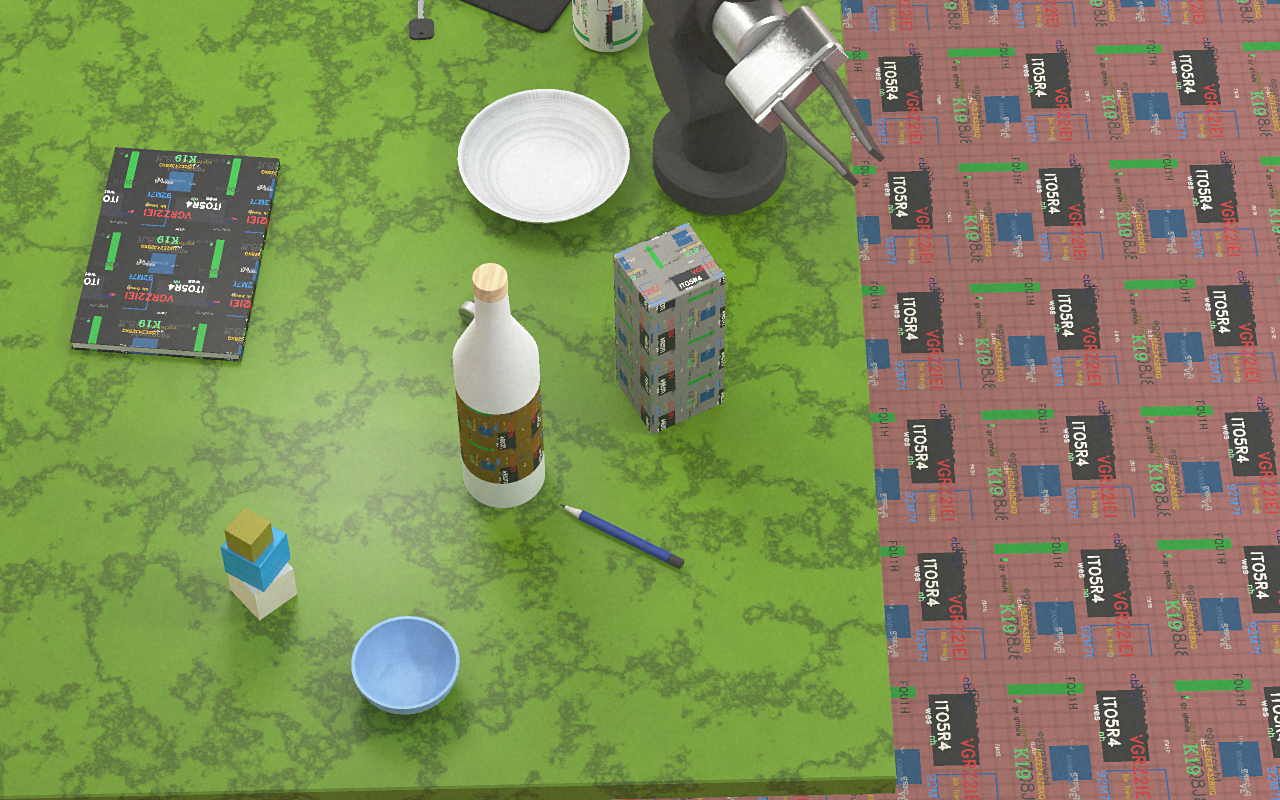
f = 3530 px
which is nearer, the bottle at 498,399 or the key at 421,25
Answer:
The bottle.
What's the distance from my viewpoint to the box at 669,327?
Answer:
About 3.17 m.
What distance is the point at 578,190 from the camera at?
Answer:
About 3.46 m.
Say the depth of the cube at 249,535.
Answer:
About 3.09 m.
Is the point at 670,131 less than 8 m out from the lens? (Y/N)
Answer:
Y.
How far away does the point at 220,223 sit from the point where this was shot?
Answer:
About 3.43 m.
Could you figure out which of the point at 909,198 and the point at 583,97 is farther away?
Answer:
The point at 909,198.
